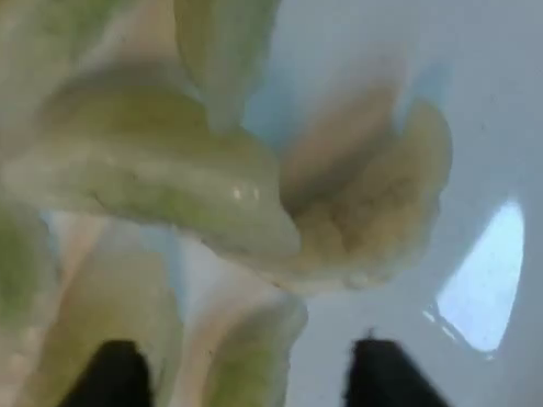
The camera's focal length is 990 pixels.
Operator: what's the real distance the point at [101, 272] to the point at [287, 77]
I need it in cm.
Robot: 6.1
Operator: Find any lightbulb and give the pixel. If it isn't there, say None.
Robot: None
